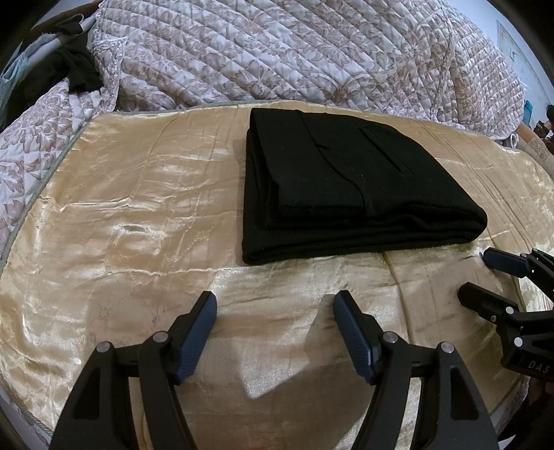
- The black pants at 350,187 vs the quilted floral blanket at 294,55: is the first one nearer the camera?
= Yes
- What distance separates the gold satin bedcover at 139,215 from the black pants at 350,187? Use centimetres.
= 17.3
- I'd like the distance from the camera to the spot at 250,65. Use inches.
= 11.8
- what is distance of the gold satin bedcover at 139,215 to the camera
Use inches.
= 6.4
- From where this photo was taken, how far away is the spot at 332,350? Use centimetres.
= 9.7
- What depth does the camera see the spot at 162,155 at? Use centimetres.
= 21.5
